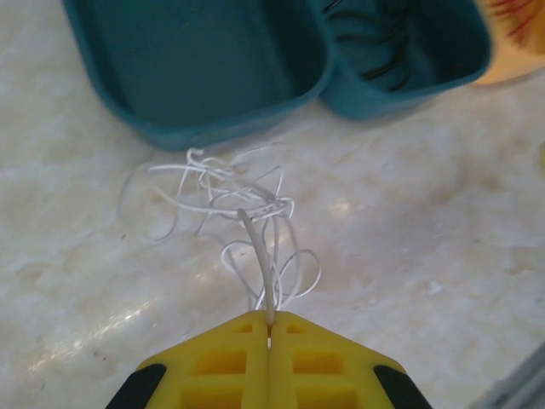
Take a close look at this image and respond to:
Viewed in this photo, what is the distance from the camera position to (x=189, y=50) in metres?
0.280

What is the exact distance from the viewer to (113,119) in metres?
0.256

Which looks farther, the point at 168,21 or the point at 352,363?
the point at 168,21

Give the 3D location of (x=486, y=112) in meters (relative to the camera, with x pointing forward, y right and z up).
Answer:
(0.359, 0.238, 0.102)

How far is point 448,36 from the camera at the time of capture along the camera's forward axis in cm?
31.9

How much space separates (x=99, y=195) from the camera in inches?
9.55

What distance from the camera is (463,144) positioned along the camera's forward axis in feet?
1.118

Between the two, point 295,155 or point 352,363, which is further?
point 295,155

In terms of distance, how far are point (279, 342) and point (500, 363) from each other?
32.4 centimetres

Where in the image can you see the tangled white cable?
(254, 210)

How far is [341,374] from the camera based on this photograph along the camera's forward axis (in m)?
0.065

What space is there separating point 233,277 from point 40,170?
0.520ft

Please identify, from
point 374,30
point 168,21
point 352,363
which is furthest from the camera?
point 374,30

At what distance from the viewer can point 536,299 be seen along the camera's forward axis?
0.322 m

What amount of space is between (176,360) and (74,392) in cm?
20.3

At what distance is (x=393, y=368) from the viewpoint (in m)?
0.063

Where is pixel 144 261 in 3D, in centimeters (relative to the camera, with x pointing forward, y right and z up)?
(24.1, -8.8, -3.9)

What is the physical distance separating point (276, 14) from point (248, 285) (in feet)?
0.741
